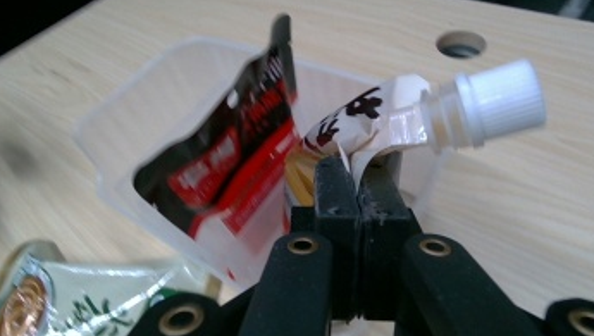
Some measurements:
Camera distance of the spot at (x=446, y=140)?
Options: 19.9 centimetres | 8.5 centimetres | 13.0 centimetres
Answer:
8.5 centimetres
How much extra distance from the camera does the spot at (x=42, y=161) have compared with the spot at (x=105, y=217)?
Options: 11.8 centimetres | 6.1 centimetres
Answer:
6.1 centimetres
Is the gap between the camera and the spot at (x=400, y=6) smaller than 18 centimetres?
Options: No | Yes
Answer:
No
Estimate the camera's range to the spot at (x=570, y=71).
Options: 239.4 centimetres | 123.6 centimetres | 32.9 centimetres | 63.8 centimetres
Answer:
32.9 centimetres
